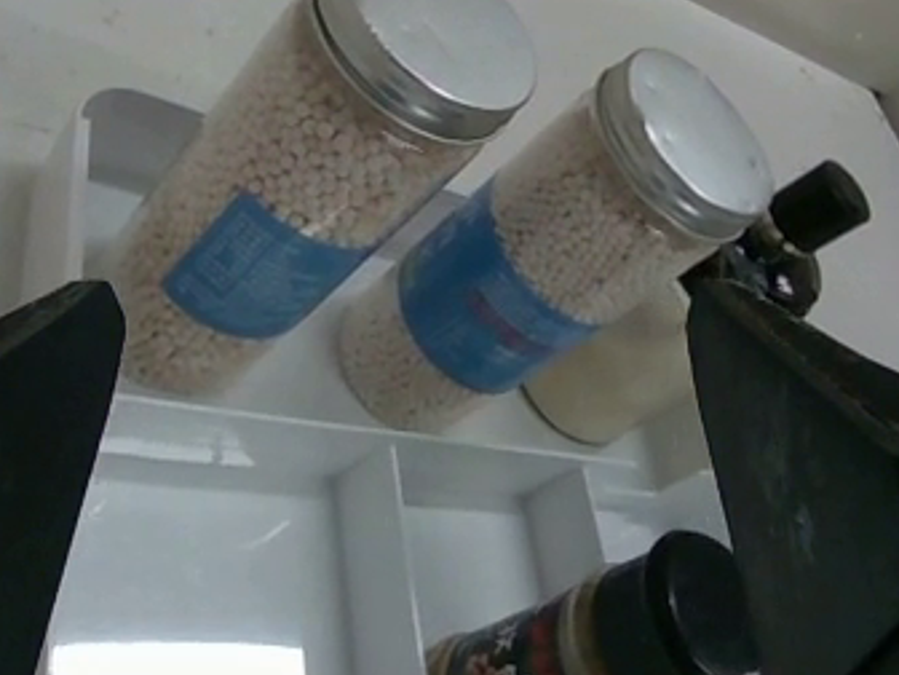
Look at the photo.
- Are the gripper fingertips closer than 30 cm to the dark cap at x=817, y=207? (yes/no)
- Yes.
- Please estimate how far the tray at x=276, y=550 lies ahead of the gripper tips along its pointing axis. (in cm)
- Approx. 3.1 cm.
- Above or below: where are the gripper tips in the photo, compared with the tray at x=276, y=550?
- Above.
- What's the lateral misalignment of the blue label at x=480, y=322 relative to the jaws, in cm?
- Right: 1.9 cm.
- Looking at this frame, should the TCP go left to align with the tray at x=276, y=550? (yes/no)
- Yes.
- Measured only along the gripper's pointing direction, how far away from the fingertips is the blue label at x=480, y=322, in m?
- Approx. 0.091 m.
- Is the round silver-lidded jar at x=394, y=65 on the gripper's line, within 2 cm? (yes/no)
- No.
